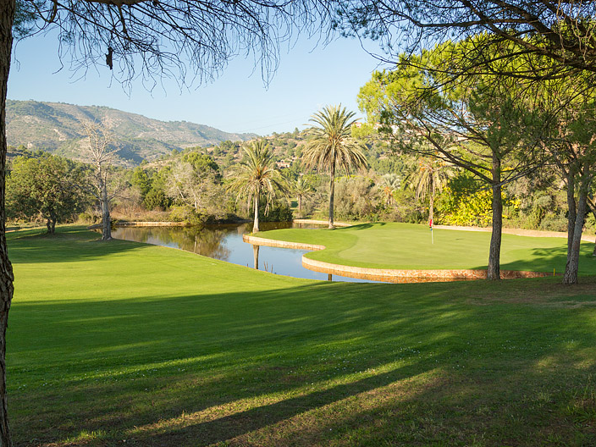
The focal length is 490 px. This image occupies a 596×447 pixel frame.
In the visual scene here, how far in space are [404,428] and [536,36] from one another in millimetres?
3870

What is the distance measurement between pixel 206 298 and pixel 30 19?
9.82 metres

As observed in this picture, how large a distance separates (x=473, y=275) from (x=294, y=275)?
8455 millimetres

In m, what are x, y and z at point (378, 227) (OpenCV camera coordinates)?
(6.78, 0.33, 41.60)

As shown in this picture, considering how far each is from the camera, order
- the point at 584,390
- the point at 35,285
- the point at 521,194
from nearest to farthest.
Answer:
1. the point at 584,390
2. the point at 35,285
3. the point at 521,194

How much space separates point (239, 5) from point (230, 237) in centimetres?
3708

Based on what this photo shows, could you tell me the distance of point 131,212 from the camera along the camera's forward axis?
5271 centimetres

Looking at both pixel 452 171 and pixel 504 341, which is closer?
pixel 504 341

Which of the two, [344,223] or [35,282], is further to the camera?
[344,223]

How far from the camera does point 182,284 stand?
56.7ft

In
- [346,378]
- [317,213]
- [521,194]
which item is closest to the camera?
[346,378]

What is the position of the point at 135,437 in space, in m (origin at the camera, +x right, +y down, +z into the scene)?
(-1.24, 1.64, 3.80)

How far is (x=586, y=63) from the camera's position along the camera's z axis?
4399mm

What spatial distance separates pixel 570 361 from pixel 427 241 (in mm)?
25437

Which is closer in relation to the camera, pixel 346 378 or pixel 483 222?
pixel 346 378

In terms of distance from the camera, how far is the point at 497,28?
4646mm

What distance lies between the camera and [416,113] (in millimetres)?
13497

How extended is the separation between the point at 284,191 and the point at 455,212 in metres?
16.4

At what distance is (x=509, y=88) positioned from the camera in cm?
619

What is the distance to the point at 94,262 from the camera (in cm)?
2210

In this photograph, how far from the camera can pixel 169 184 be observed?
2025 inches

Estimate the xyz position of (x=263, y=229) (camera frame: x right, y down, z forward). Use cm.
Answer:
(-321, 61, 4665)

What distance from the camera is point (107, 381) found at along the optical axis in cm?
575
